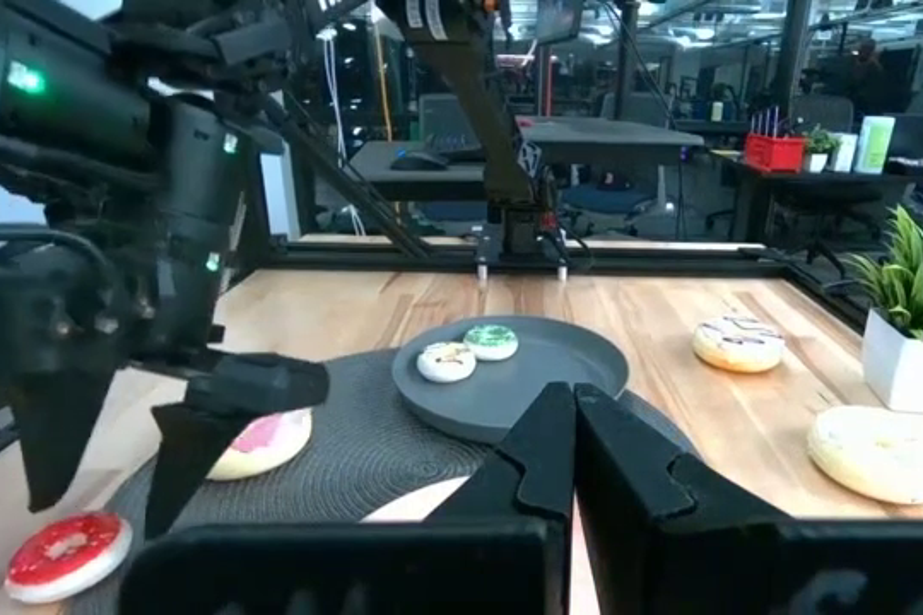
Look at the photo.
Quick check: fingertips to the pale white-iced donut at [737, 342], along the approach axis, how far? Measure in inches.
approx. 14.6 in
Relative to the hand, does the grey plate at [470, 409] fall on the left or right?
left
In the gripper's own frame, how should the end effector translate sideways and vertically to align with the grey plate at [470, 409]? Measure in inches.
left: 2.0 in; down: 6.5 in
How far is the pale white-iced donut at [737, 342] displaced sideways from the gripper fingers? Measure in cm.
right: 18.6 cm
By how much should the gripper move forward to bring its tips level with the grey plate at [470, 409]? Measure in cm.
approx. 27.6 cm
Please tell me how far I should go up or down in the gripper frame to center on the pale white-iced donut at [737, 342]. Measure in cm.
down: 15.1 cm
